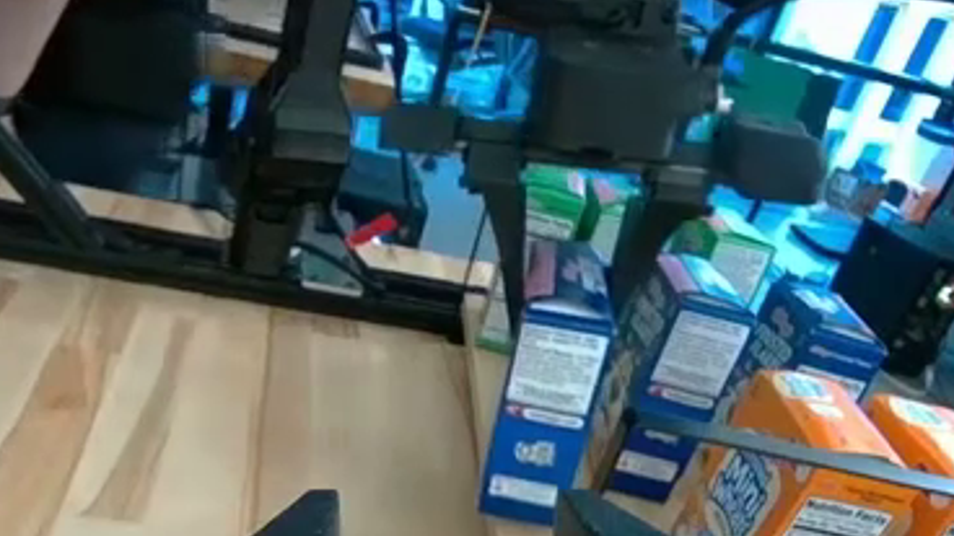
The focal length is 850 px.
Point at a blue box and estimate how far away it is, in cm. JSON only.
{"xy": [566, 330], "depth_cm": 36.4}
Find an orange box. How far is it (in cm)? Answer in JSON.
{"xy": [791, 524], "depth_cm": 32.6}
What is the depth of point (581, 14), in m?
0.334
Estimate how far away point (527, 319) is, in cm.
36.4
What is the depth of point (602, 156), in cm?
35.7
